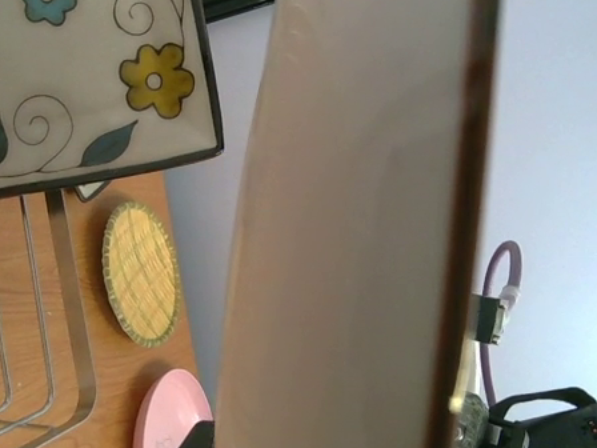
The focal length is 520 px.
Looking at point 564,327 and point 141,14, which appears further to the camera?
point 564,327

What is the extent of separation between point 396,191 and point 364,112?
12mm

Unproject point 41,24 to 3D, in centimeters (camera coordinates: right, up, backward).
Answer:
(-16.1, 12.5, -32.4)

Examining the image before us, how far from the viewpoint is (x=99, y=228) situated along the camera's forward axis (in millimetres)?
577

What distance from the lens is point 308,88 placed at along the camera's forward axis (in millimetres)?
78

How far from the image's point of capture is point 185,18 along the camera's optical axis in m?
0.33

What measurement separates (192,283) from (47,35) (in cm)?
54.5

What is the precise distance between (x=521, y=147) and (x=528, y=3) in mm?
192

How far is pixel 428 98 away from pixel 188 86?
0.28m

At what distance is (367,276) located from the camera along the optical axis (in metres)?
0.07

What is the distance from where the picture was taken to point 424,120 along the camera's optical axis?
0.07 metres

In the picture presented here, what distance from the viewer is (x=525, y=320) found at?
0.75m

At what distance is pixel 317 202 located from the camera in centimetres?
7.4

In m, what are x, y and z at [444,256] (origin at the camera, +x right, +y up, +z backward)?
(0.019, -0.004, -0.068)

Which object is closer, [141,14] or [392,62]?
[392,62]

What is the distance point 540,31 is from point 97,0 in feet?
2.05

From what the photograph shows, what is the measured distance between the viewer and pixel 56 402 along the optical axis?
0.45m

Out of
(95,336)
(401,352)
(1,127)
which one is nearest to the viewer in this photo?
(401,352)

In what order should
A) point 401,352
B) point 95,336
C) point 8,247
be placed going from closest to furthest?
point 401,352
point 8,247
point 95,336

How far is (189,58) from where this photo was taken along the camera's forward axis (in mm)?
330

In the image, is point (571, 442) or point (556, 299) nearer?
point (571, 442)

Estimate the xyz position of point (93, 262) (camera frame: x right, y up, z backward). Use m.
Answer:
(-0.223, -0.041, -0.551)

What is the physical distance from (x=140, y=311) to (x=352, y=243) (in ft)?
1.91
